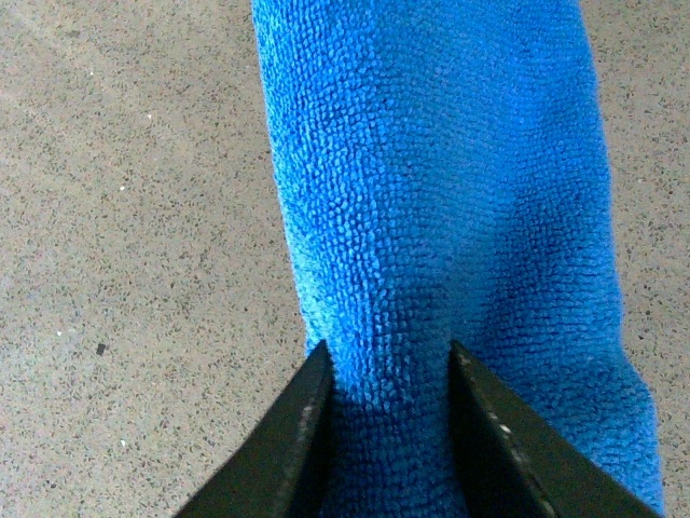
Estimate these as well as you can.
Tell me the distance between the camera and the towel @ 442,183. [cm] 9.8
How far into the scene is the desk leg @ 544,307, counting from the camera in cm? Desk leg not visible
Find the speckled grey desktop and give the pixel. 129,216
